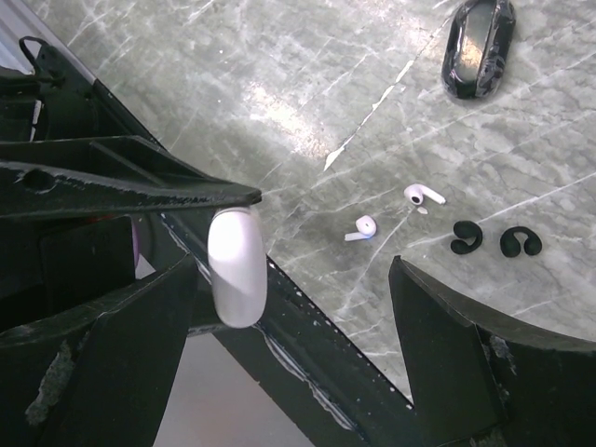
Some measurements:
Q1. Estimate the distance between the camera and pixel (539, 342).
A1. Roughly 6.7 cm from the viewpoint.

Q2. Tell me the distance from the viewpoint to pixel (317, 431).
A2. The camera is 37.1 cm from pixel (317, 431).

Q3. How much further away from here is pixel (345, 202) than pixel (483, 128)?
A3. Estimated 5.2 cm.

